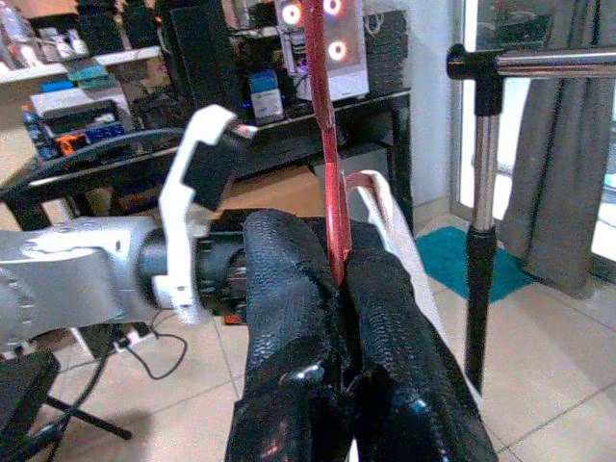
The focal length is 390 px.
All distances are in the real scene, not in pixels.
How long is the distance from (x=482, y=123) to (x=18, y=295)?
391mm

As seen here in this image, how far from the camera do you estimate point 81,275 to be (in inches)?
8.34

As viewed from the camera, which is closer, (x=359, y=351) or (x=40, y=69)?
(x=359, y=351)

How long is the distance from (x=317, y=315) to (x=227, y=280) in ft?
0.500

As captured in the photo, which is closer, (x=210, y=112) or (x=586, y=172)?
(x=210, y=112)

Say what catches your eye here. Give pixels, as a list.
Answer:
- red hanger [325, 144]

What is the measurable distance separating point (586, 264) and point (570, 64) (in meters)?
1.039

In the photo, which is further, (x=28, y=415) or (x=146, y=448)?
(x=146, y=448)

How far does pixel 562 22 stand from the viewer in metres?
0.962

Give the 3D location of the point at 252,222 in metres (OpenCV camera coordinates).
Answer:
(-0.011, -0.001, 0.087)

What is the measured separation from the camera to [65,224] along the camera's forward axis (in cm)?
23.3

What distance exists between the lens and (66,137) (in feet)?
4.121

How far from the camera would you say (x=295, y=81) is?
1.490m

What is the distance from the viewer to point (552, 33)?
0.986m

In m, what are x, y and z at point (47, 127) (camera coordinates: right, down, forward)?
(-0.835, -0.322, 1.263)

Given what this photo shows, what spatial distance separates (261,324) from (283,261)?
0.013 meters

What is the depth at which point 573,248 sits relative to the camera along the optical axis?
108.6cm

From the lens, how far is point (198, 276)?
212mm
